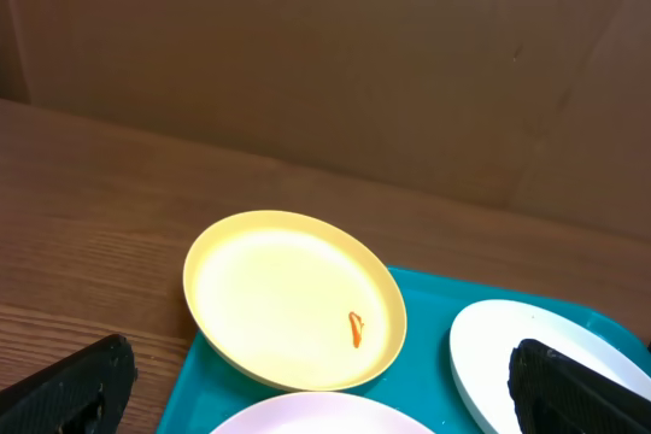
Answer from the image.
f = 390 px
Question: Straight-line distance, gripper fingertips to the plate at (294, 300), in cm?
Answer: 24.3

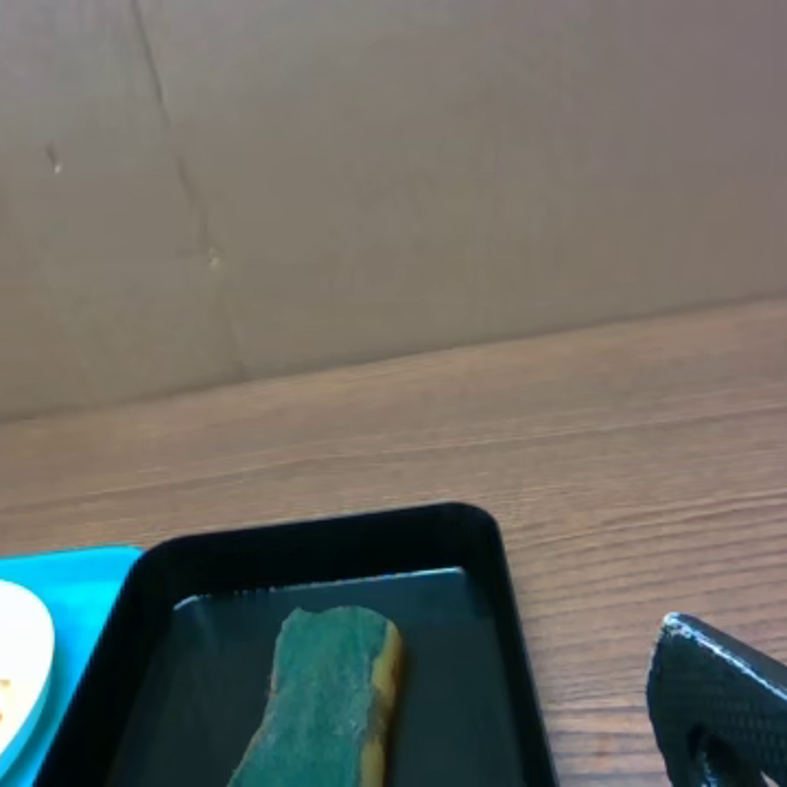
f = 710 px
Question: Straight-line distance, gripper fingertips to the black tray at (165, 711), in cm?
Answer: 26.1

